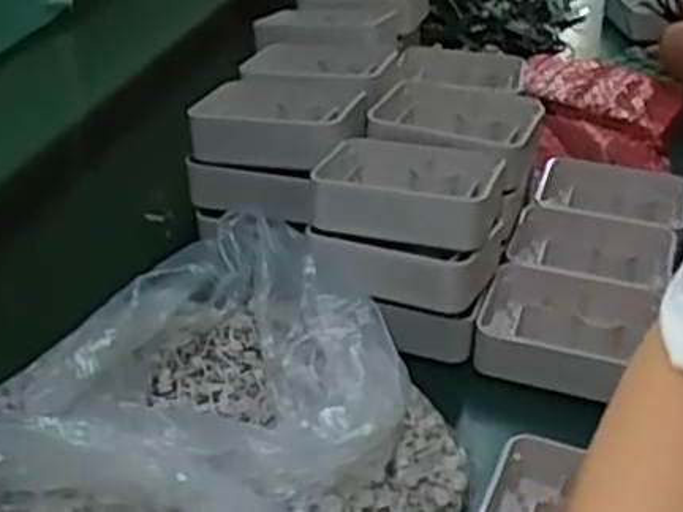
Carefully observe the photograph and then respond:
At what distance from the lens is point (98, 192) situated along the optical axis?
0.876 meters

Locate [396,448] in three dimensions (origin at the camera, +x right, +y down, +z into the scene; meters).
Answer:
(0.032, 0.112, 0.559)

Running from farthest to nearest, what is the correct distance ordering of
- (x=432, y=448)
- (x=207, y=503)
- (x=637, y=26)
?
(x=637, y=26) → (x=432, y=448) → (x=207, y=503)

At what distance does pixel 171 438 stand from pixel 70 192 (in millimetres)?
434

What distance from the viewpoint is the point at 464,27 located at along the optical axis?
116.5 centimetres

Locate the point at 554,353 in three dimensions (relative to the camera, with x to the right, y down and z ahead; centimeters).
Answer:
(14.7, 6.7, 66.4)

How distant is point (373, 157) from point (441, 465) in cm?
24.3

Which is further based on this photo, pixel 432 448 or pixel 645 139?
pixel 645 139

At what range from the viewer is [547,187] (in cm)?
85.2

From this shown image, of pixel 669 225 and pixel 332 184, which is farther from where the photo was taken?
pixel 669 225

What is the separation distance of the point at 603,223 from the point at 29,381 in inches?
18.66

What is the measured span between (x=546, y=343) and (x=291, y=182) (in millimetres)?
231

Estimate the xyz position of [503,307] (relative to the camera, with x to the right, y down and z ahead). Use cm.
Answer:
(12.5, 4.0, 74.1)

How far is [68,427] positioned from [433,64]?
2.046 ft

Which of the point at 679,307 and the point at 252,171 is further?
the point at 252,171

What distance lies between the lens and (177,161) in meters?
0.918

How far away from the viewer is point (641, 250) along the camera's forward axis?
30.42 inches

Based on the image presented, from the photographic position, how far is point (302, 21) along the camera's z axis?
36.36 inches

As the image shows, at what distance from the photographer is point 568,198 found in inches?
32.87

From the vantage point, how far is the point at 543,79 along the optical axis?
1.030 metres

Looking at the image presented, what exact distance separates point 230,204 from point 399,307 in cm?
17.8

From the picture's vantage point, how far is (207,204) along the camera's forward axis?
78.3 cm

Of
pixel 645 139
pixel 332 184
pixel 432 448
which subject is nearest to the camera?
pixel 432 448
